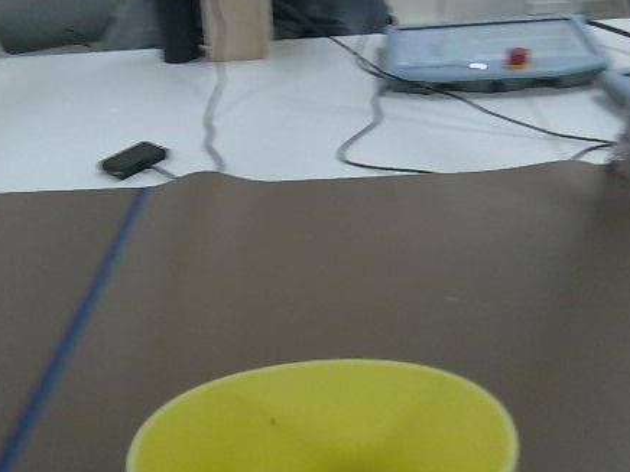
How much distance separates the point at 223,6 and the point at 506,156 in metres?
0.442

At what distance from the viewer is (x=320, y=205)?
0.499 m

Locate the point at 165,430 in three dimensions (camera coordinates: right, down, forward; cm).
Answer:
(-3.2, 4.1, 14.0)

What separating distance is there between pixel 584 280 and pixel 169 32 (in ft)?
2.231

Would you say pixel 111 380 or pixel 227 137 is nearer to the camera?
pixel 111 380

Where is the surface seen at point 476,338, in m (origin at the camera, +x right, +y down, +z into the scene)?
(0.088, 0.056, 0.372)

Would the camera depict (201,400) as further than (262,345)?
No

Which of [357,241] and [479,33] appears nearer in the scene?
[357,241]

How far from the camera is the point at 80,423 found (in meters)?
0.333

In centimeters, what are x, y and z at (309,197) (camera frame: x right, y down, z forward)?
(-0.4, -3.0, 51.3)

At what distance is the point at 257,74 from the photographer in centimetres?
90.6

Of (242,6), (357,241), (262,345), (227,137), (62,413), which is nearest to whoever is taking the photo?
(62,413)

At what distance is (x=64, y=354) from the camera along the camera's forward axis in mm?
377

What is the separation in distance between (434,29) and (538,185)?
19.14 inches

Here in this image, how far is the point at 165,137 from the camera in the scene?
31.51 inches

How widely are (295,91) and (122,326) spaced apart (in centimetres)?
54.0

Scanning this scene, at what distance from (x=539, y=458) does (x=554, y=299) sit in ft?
0.385

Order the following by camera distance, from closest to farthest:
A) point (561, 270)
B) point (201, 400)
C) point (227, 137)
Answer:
point (201, 400) → point (561, 270) → point (227, 137)

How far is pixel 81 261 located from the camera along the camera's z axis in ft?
1.478

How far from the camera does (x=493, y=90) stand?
32.89 inches

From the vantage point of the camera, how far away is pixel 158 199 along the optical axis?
51.9 cm

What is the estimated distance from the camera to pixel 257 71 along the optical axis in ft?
2.991

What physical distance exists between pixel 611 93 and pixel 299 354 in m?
0.608
